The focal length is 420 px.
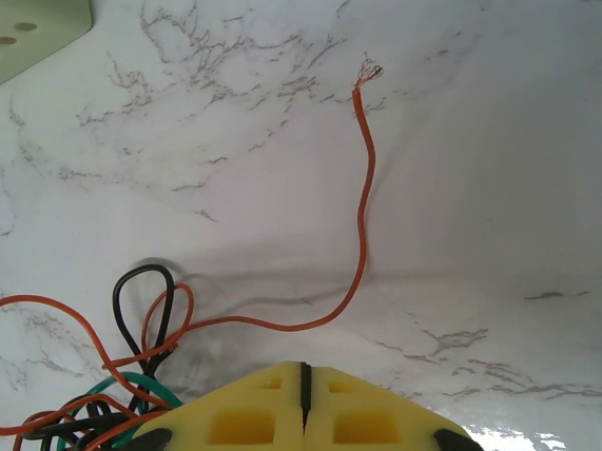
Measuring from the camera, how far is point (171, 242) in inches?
6.63

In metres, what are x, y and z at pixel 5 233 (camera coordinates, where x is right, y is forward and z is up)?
(-0.160, 0.225, -0.004)

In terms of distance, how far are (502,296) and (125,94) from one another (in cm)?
16.2

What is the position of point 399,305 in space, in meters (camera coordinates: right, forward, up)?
(0.030, 0.126, -0.024)

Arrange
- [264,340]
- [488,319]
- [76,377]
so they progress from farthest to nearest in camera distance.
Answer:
[76,377] → [264,340] → [488,319]

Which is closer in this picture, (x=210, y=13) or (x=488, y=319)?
(x=488, y=319)

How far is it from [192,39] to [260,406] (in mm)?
137

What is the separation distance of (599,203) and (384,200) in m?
0.054

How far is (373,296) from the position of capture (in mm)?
130

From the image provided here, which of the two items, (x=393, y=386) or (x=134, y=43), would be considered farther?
(x=134, y=43)

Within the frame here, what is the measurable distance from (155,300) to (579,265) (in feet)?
0.494

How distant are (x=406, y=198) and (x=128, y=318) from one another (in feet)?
0.435

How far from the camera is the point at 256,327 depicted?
151 millimetres

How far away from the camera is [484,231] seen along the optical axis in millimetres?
114

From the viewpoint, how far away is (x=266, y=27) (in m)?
0.142

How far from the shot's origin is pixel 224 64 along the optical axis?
0.151 metres

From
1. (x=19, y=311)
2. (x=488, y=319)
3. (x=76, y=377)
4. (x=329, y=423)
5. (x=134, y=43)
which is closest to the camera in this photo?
(x=329, y=423)

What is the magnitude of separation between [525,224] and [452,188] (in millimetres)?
21

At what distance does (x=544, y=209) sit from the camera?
0.107 metres

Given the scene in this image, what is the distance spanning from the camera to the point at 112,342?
0.620 ft

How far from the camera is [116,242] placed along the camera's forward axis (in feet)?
0.602

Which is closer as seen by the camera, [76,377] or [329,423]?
[329,423]

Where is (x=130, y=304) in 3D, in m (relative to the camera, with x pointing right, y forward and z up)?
(-0.075, 0.182, -0.034)
